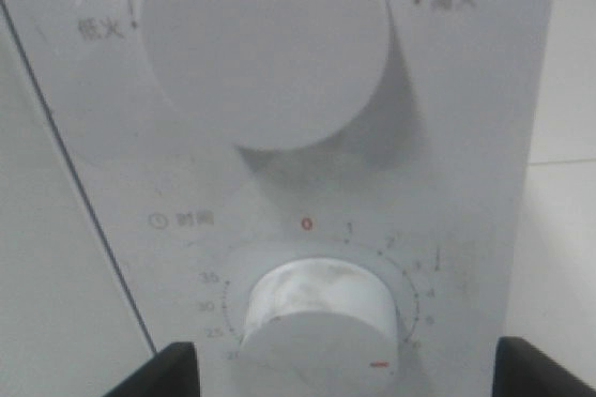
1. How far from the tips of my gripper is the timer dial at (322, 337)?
0.012 metres
